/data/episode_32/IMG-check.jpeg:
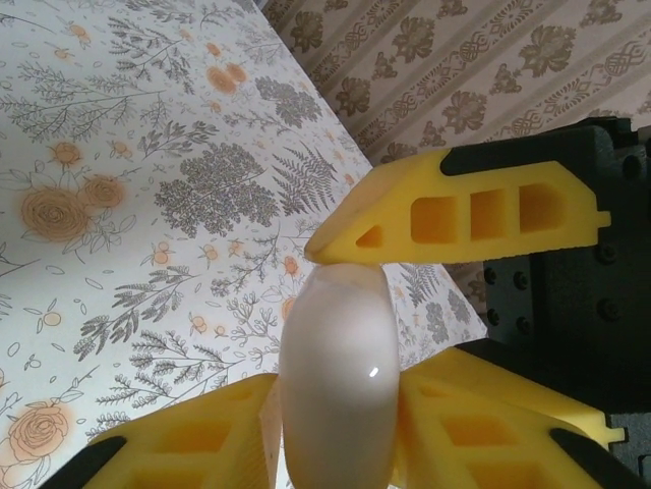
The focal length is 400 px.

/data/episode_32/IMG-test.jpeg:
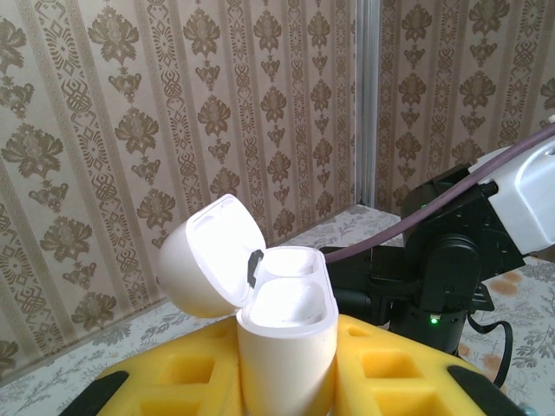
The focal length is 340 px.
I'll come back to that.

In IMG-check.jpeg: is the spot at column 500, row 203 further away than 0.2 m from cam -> no
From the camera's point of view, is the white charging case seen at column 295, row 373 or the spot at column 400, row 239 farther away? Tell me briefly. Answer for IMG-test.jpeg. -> The farther one is the spot at column 400, row 239.
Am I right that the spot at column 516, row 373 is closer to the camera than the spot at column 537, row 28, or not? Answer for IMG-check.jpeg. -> yes
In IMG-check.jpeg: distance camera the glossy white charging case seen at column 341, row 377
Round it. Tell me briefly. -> 0.07 m from the camera.
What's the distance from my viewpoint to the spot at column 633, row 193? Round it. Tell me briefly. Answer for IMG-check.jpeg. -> Approximately 0.09 m.
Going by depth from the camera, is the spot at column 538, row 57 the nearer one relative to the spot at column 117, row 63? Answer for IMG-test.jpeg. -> no
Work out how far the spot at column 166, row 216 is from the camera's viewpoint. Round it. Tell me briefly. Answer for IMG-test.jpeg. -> I'd say 0.60 m.
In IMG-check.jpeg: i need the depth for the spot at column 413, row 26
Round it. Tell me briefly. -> I'd estimate 0.62 m.
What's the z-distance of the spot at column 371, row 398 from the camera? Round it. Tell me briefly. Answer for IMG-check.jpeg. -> It's about 0.07 m away.
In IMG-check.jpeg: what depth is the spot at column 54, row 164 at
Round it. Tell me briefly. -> It's 0.30 m away.
